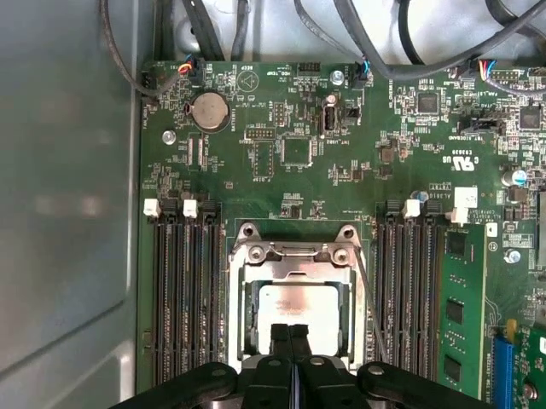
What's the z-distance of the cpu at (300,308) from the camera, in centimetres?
I'd say 18 cm.
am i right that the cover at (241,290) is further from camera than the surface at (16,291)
Yes.
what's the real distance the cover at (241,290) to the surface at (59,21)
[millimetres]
Around 146 mm.
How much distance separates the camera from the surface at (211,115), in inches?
It's 7 in away.
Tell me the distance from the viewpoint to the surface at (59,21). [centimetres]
About 12 cm from the camera.
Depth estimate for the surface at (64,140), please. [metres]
Somewhere near 0.13 m.
